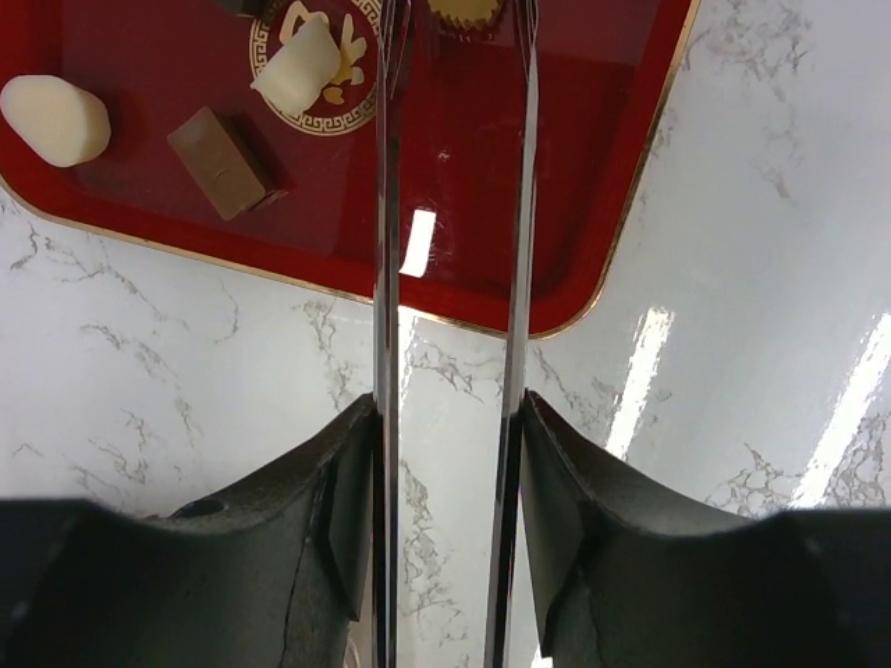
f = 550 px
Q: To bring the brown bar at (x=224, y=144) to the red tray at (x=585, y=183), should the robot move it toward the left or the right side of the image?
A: right
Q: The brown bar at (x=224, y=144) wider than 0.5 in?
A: yes
